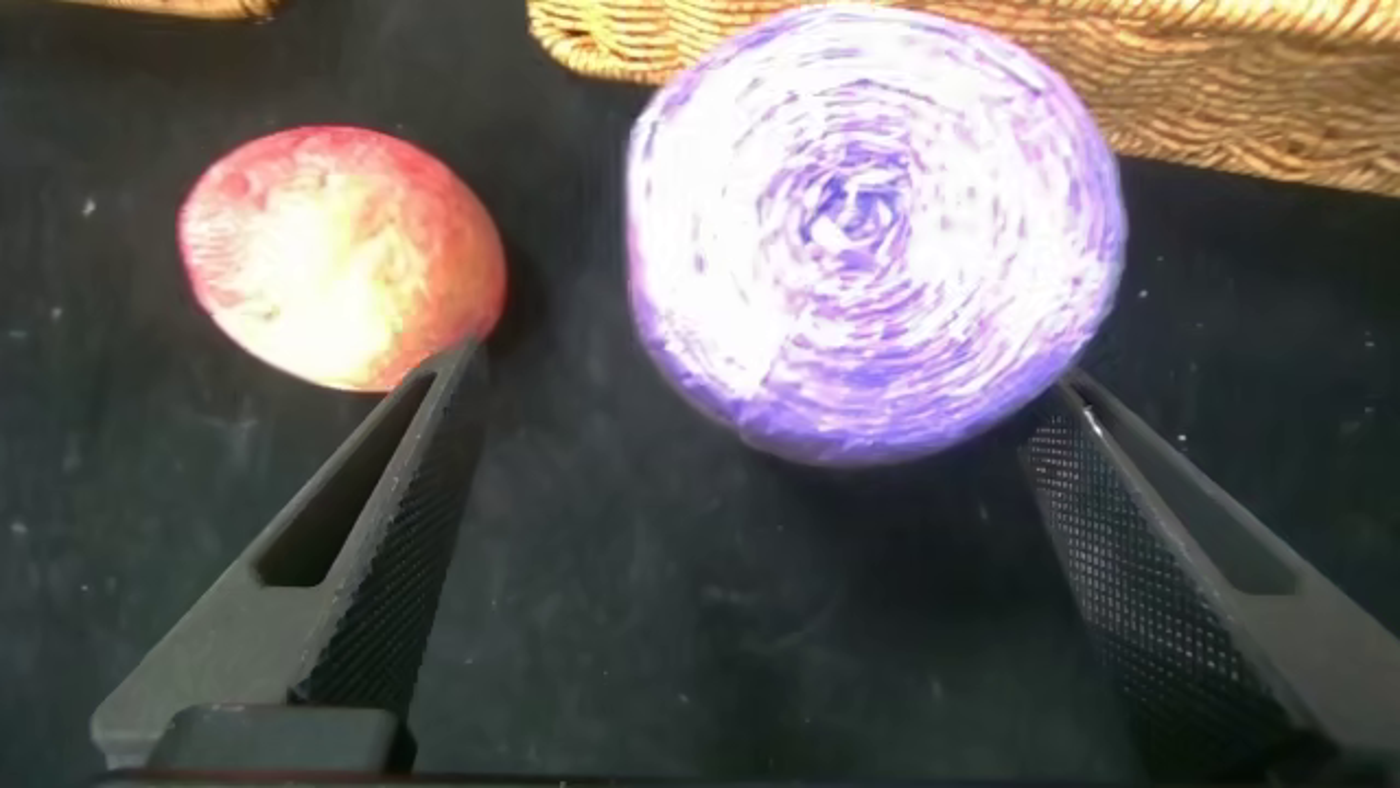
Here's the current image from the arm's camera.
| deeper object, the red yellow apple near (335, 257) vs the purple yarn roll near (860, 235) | the red yellow apple |
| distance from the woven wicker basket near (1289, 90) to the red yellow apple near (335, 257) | 8 inches |
